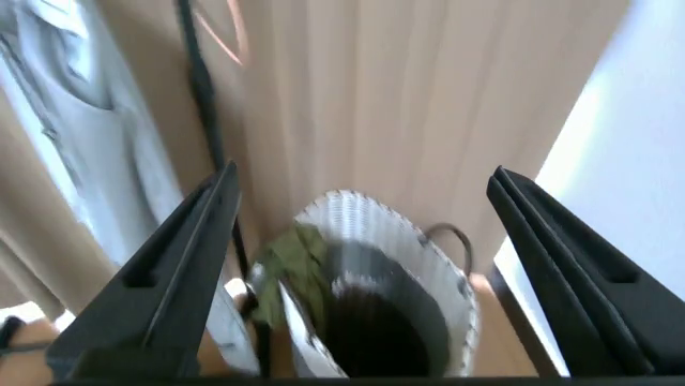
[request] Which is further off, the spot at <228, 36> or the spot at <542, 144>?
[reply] the spot at <542, 144>
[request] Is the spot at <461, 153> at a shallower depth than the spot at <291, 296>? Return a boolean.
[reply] false
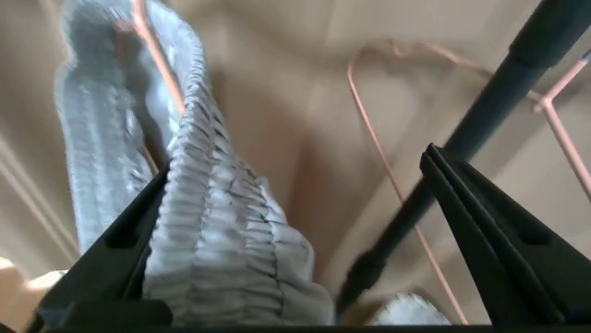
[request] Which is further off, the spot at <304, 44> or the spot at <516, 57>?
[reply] the spot at <304, 44>
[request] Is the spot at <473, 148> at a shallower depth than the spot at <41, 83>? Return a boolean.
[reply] true
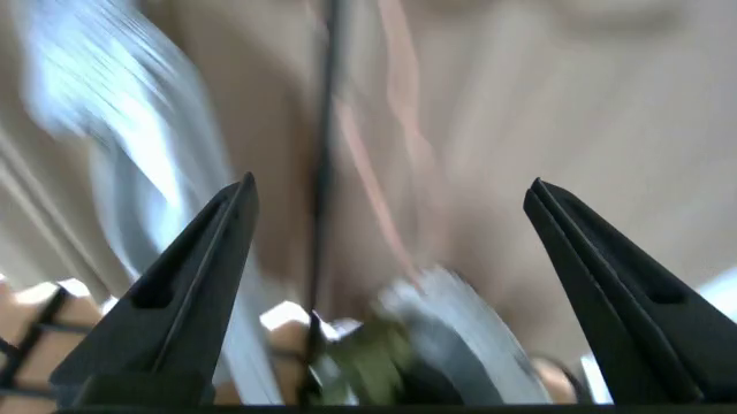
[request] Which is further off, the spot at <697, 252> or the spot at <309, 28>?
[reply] the spot at <697, 252>
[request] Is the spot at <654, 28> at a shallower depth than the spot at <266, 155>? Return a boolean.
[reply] true
